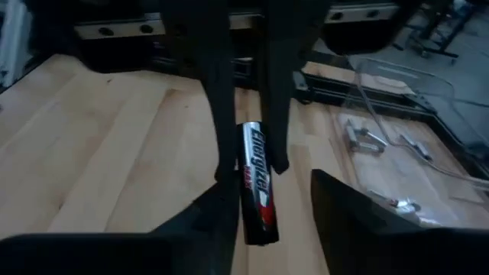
**Do the fingers need to come up or go down in the wrist cam's view to aim at the battery? Answer in JSON.**
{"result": "up"}

**distance left right from fingers to the battery (centimetres)? Answer in JSON. Positive means right.**
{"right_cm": -0.8}

